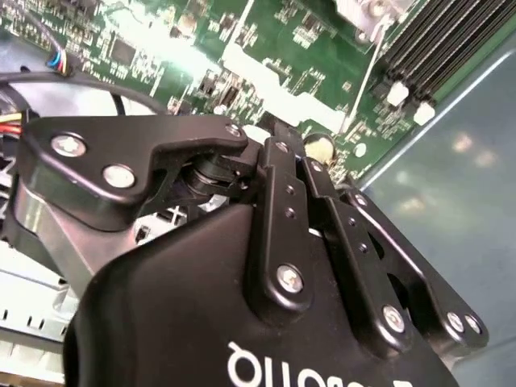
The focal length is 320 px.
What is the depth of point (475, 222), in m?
0.228
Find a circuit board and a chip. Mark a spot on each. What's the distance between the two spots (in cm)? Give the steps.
Circuit board: pixel (162, 48), depth ~ 16.5 cm
Chip: pixel (122, 52), depth ~ 16.6 cm
Gap across the image ~ 2.1 cm
Depth gap = 16.6 - 16.5 = 0.1 cm
Straight-line distance = sqrt(gap across the image**2 + depth gap**2) = sqrt(2.1**2 + 0.1**2) = 2.1 cm
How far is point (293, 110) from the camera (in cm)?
18.6
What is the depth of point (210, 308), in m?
0.062
